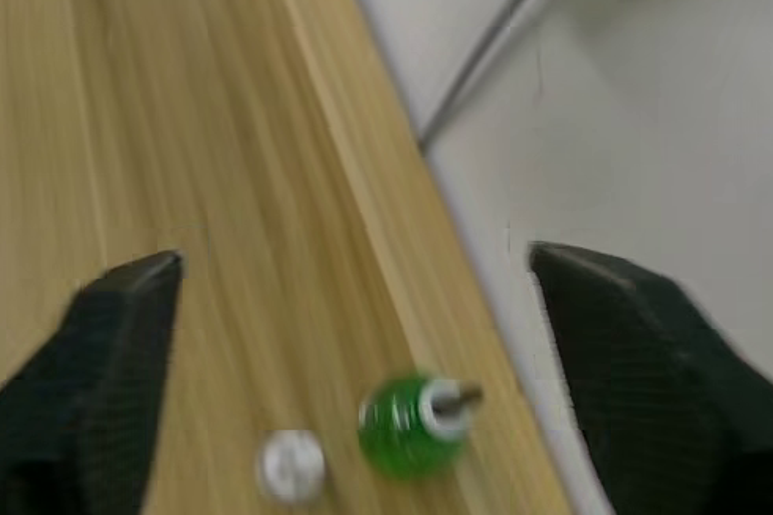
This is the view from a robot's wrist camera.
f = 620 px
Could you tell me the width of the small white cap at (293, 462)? around 0.027 meters
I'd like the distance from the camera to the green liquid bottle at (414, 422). around 0.229 meters
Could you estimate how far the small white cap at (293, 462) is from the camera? around 0.242 meters
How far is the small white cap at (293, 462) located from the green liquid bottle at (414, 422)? around 0.051 meters
